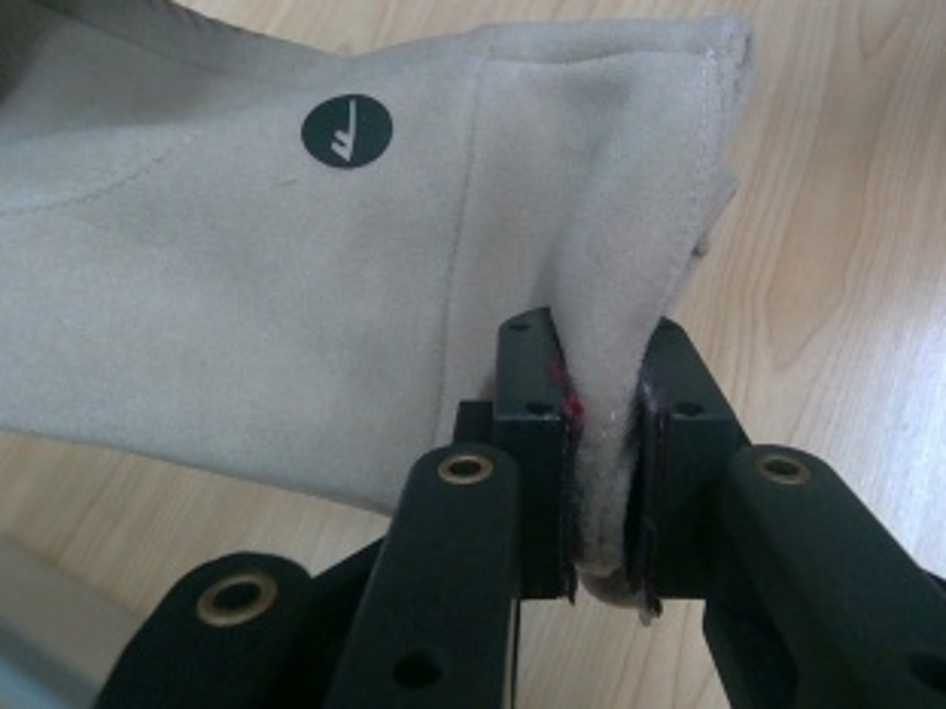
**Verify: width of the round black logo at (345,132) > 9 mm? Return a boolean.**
true

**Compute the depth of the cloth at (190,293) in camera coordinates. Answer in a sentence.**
The camera is 128 mm from the cloth at (190,293).

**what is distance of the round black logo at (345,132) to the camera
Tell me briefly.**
147 mm.

